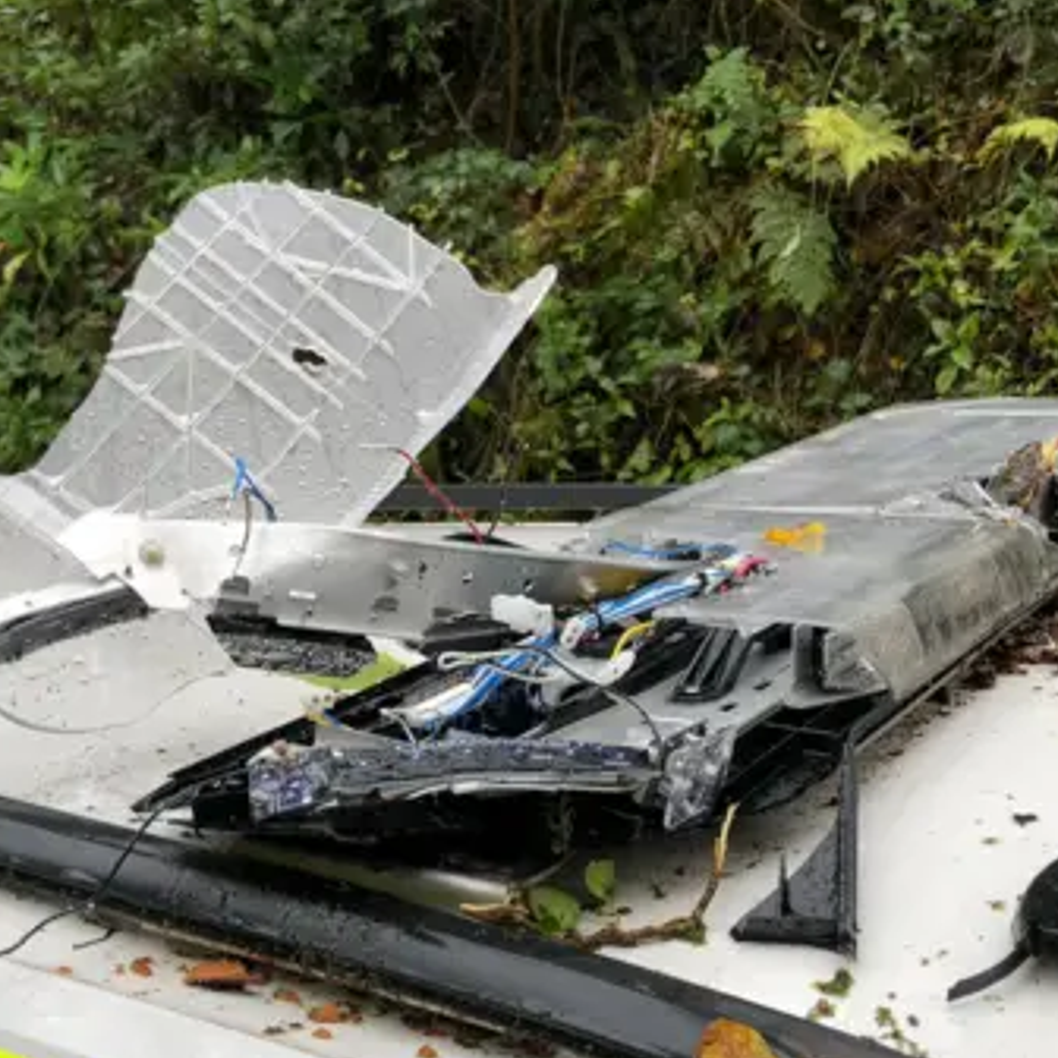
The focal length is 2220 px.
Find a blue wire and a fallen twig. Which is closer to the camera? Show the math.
Blue wire: pixel (669, 552), depth ≈ 131.7 cm
Fallen twig: pixel (615, 930), depth ≈ 104.9 cm
Compare the depths: 104.9 < 131.7
Closer to the camera: fallen twig
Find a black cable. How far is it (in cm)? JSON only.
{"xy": [23, 939], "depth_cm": 107.2}
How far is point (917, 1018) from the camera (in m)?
0.988
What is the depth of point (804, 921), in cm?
103.4
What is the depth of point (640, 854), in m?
1.101
